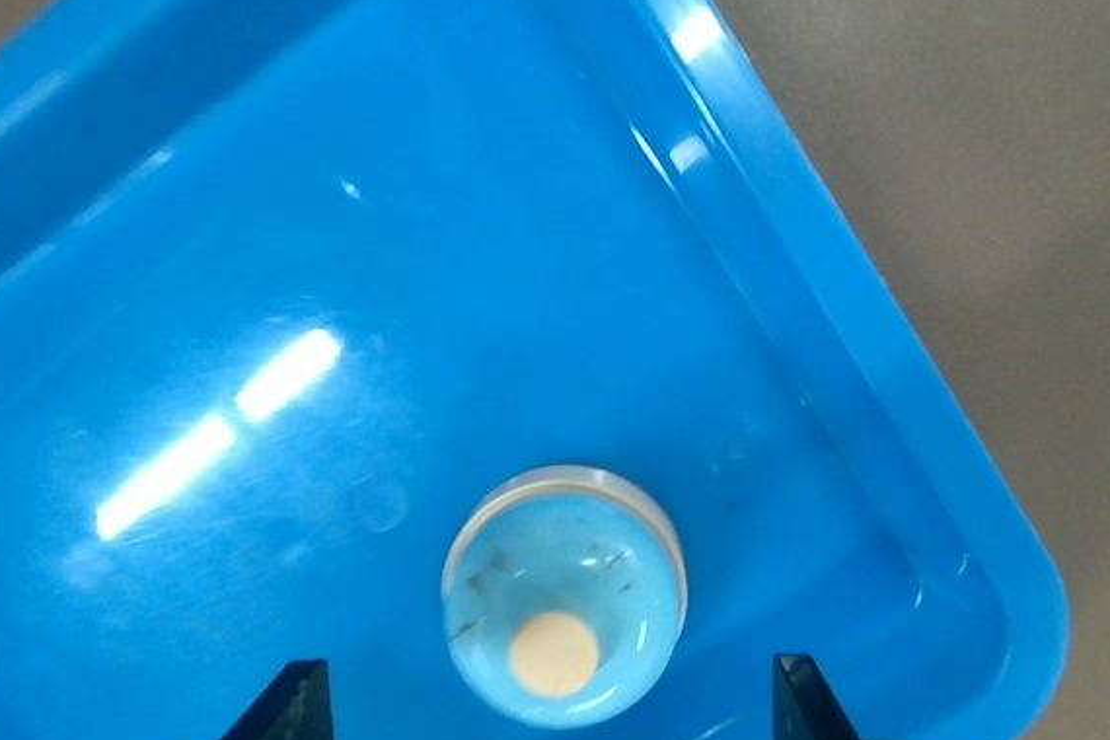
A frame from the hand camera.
Q: Image-space vertical direction needed to move the light-blue bell onto the blue plastic tray at column 830, row 333: up or down?
A: up
Q: I need the light-blue bell at the blue plastic tray at column 830, row 333. Do I move it left or right in the picture?
A: right
Q: Looking at the gripper camera image, is the light-blue bell wider than 40 mm?
A: yep
